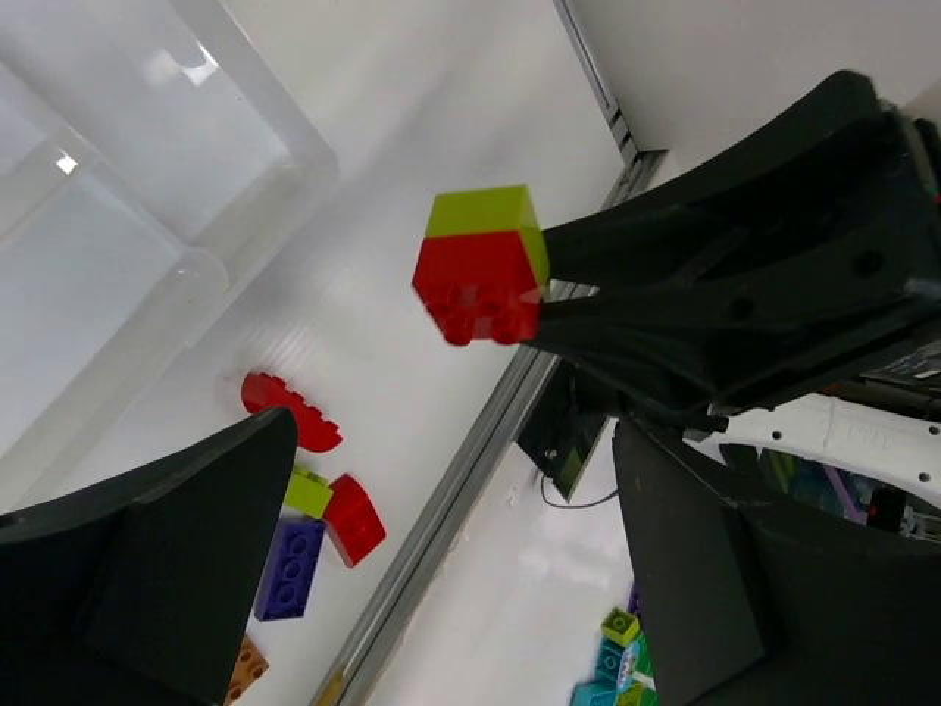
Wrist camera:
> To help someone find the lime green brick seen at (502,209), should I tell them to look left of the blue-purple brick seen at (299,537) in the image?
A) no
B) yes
A
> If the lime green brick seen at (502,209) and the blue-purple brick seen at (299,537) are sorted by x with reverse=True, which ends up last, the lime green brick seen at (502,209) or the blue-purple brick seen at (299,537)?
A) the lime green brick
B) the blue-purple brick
B
